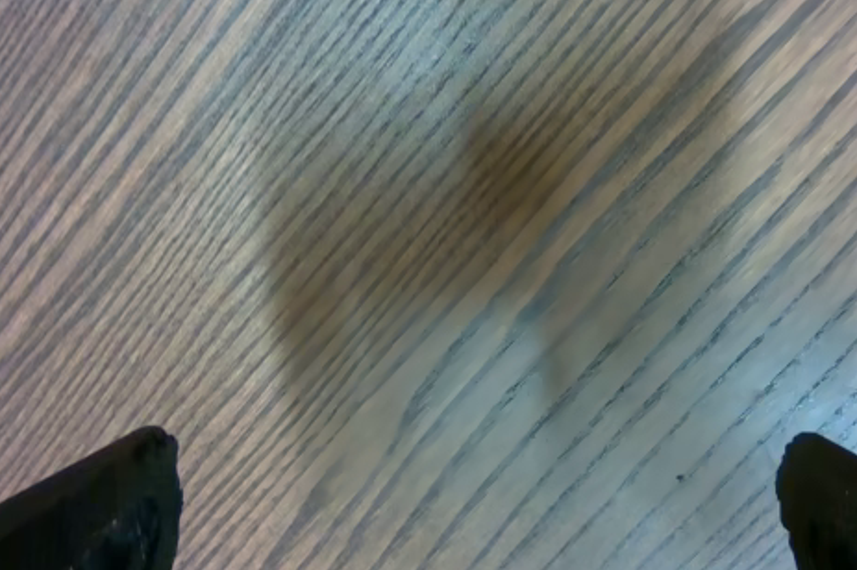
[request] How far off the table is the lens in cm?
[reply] 14.9
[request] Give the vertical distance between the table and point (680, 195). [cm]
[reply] 0.0
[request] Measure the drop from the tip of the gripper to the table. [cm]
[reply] 6.4
